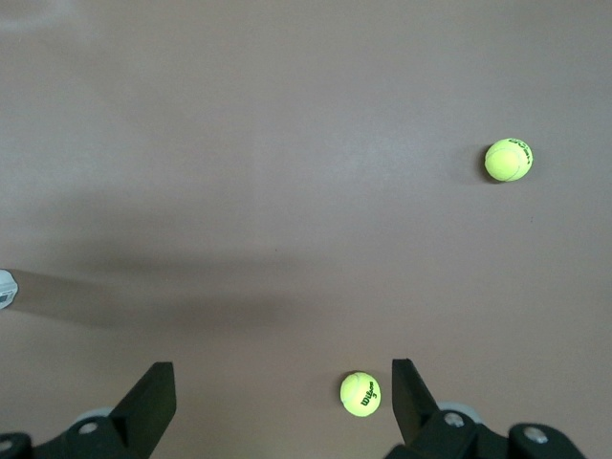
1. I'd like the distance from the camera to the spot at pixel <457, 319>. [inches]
25.2 in.
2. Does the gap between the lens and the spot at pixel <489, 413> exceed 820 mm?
No.
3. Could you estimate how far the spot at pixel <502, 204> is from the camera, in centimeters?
61.9 cm.
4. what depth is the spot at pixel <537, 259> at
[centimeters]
62.5 cm.
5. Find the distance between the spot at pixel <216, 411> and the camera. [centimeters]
67.2 cm.
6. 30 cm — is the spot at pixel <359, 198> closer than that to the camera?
No.
